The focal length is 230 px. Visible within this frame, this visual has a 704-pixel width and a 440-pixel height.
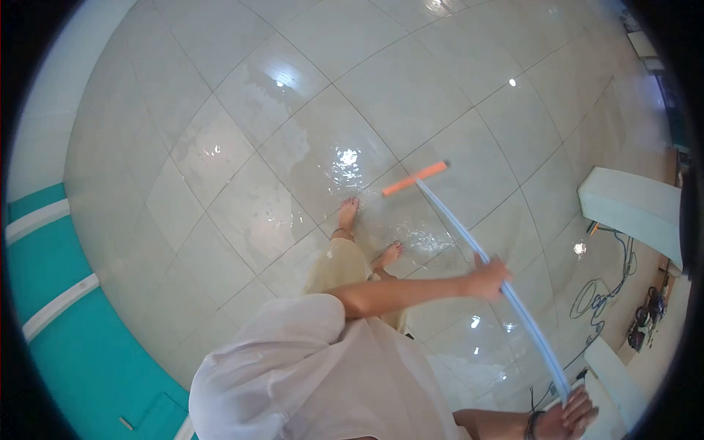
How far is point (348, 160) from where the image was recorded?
1211 millimetres

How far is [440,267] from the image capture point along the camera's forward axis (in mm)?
1282

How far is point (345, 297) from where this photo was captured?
359mm

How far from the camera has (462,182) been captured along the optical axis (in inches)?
47.19

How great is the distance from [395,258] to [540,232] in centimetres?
108.0

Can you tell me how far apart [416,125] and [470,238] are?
0.801 m

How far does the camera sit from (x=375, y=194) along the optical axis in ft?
4.074

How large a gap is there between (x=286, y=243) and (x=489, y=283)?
1187 mm

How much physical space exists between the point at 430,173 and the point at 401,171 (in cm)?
15.8

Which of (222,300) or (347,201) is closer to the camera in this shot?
(347,201)

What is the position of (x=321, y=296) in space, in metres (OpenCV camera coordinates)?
(-0.047, 0.114, 0.337)

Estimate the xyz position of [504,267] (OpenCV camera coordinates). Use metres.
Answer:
(0.309, 0.090, 0.375)

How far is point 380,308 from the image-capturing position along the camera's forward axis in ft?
1.196

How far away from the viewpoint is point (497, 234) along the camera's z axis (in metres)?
1.250

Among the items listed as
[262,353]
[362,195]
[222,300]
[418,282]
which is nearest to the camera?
[262,353]

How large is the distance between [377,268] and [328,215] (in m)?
0.406

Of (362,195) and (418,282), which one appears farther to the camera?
(362,195)

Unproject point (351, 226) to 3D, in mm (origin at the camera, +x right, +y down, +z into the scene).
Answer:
(-1, 20, 1265)

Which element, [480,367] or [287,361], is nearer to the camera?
[287,361]

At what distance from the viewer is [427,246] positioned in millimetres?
1291

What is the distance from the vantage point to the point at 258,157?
122.4 cm

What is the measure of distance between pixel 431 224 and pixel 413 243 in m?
0.156

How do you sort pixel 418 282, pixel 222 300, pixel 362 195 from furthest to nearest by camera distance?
pixel 222 300
pixel 362 195
pixel 418 282
